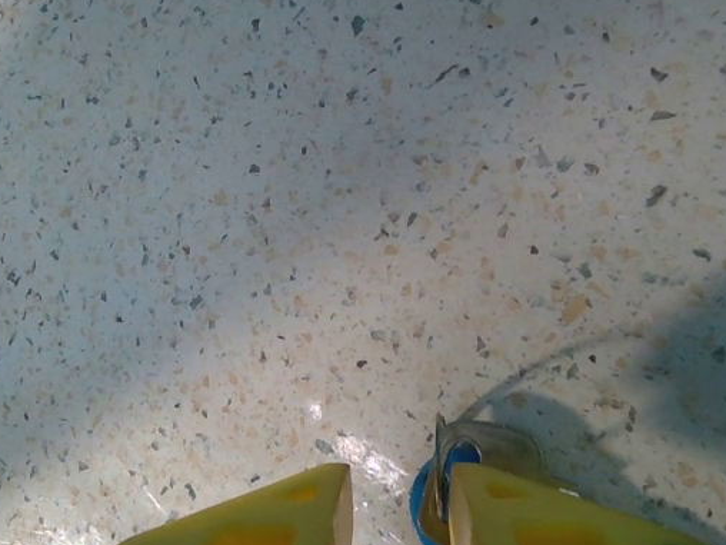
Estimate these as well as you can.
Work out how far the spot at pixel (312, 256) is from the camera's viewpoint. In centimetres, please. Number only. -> 12.4
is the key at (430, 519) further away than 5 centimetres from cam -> Yes.
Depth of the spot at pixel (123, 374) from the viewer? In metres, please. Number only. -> 0.145
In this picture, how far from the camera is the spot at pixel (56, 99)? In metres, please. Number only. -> 0.165
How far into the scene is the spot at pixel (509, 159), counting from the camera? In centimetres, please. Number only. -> 10.7
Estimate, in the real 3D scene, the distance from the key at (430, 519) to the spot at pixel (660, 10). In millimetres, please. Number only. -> 103
